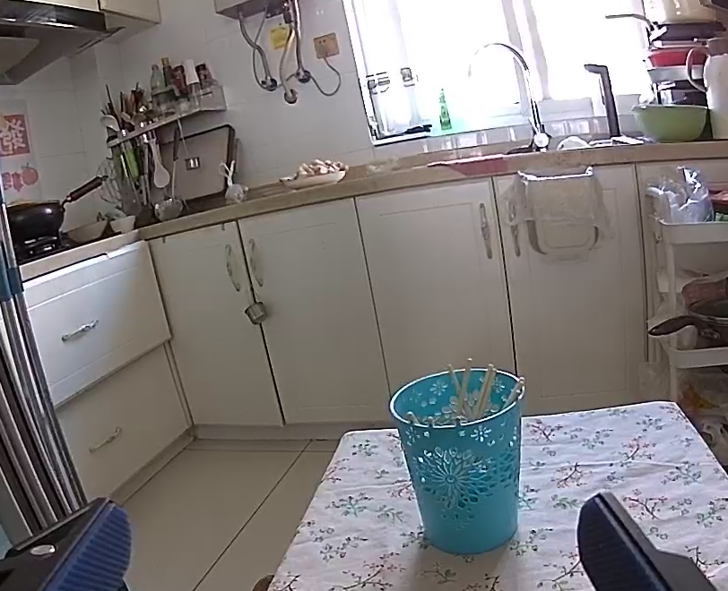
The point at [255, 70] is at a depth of 198 centimetres.
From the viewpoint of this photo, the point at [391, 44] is 188 centimetres away.
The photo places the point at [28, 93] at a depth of 181 centimetres.
